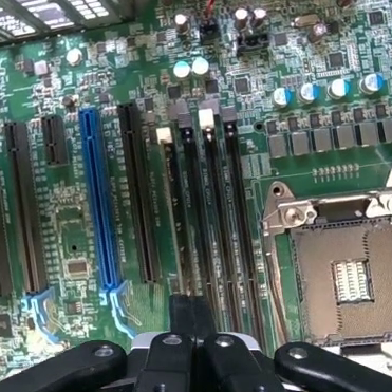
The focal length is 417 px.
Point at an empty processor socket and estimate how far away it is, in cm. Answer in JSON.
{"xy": [352, 278], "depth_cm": 19.9}
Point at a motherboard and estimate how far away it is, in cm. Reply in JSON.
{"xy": [346, 31], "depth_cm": 20.0}
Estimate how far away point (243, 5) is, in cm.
20.7
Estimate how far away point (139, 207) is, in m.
0.205
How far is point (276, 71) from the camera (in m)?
0.205
